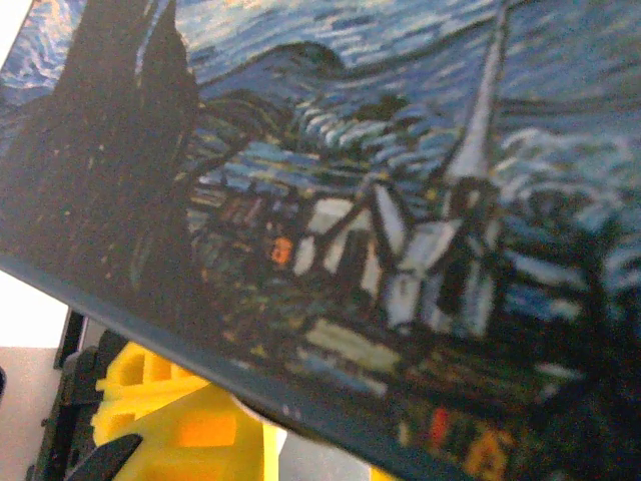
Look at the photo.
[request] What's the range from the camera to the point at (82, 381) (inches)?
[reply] Roughly 5.3 in from the viewpoint.
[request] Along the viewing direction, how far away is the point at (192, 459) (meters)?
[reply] It's about 0.056 m away.
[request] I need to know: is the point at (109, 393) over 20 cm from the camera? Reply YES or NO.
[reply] NO.
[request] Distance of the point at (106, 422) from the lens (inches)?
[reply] Somewhere near 4.8 in.
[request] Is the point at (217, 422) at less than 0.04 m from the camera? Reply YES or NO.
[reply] NO.
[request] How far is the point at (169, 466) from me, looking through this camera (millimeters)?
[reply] Maybe 55 mm.
